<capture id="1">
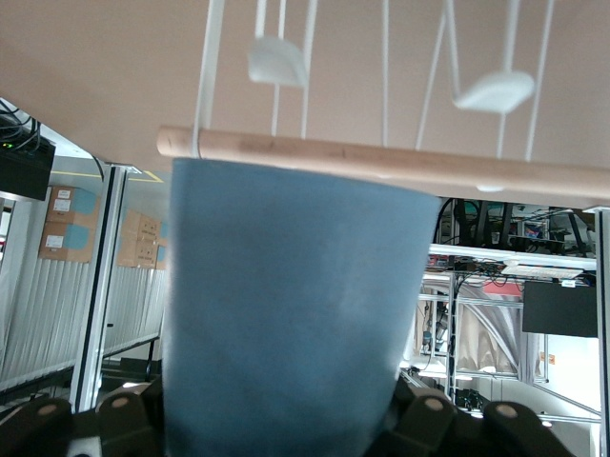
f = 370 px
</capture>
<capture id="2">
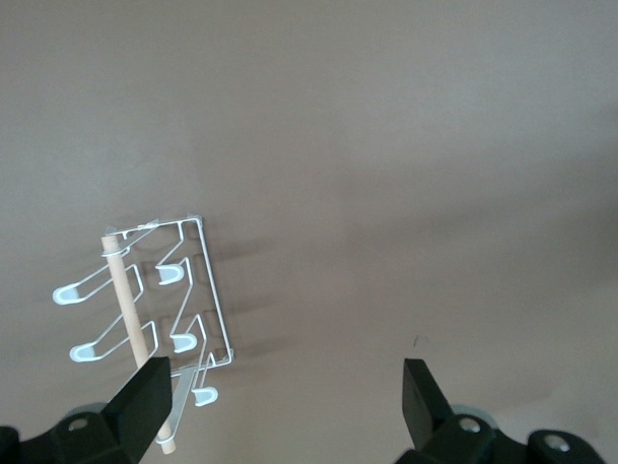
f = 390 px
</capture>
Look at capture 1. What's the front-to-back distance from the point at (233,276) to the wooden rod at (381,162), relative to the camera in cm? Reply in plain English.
The depth gap between the point at (233,276) and the farther wooden rod at (381,162) is 3.6cm.
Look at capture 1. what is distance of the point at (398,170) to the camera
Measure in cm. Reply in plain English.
The point at (398,170) sits 16.4cm from the camera.
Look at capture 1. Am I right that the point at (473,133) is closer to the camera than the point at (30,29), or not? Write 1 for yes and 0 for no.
0
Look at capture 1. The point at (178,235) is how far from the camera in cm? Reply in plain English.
The z-distance from the camera to the point at (178,235) is 13.1cm.
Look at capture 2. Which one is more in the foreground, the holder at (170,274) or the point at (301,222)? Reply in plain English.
Out of the holder at (170,274) and the point at (301,222), closest to the camera is the holder at (170,274).
